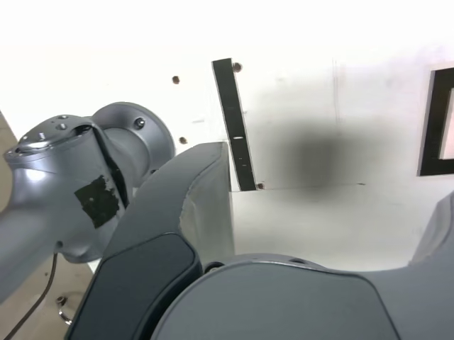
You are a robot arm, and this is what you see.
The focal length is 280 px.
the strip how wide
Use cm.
2.0 cm

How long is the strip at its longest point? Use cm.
14.9 cm

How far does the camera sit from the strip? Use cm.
29.2 cm

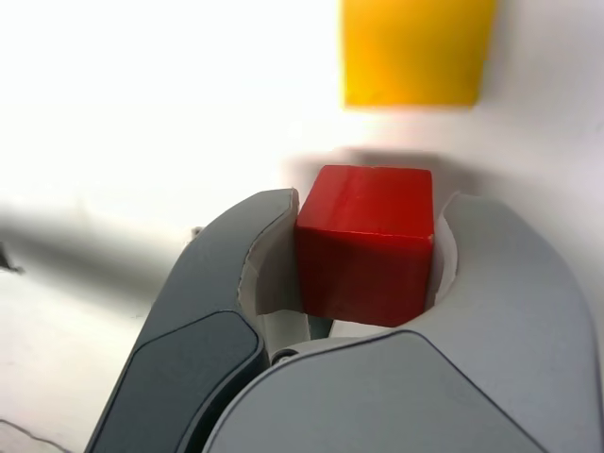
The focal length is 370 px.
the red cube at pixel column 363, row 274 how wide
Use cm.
3.8 cm

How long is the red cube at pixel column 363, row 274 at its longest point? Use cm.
5.4 cm

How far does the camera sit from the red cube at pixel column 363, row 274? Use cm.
10.9 cm

